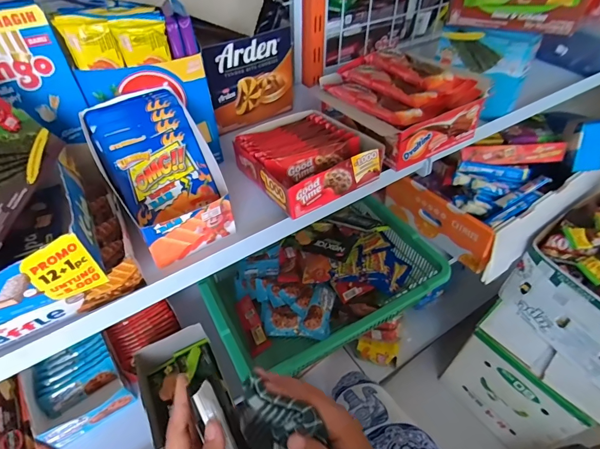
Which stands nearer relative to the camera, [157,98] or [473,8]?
[157,98]

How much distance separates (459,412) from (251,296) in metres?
0.829

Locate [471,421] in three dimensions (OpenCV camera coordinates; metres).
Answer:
(0.522, 0.598, 1.113)

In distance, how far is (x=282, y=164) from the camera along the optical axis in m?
0.434

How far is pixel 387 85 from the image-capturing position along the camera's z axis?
0.480 meters

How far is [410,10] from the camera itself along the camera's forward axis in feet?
2.447

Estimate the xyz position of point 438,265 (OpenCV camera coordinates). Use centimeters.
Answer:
(27.2, 8.0, 72.3)

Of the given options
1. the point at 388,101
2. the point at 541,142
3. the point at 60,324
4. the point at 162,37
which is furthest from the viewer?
the point at 541,142

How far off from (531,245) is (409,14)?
56.7 centimetres

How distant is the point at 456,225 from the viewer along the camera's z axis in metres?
0.822

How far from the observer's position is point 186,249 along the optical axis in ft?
1.305

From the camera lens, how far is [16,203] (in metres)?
0.315

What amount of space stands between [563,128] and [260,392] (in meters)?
0.942

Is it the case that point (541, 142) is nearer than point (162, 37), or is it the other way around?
point (162, 37)

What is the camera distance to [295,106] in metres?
0.706

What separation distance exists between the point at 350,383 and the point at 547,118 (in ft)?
2.620

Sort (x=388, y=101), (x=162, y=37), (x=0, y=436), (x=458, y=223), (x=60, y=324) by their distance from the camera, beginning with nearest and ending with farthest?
1. (x=60, y=324)
2. (x=162, y=37)
3. (x=388, y=101)
4. (x=0, y=436)
5. (x=458, y=223)

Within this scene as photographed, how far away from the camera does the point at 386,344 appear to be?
103.2 centimetres

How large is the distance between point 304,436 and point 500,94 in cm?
53.9

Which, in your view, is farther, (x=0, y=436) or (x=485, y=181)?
(x=485, y=181)

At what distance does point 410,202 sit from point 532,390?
52.4 cm

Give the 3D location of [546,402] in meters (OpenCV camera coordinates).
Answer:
(0.570, 0.411, 0.846)

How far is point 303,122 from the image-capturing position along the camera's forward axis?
0.516 metres
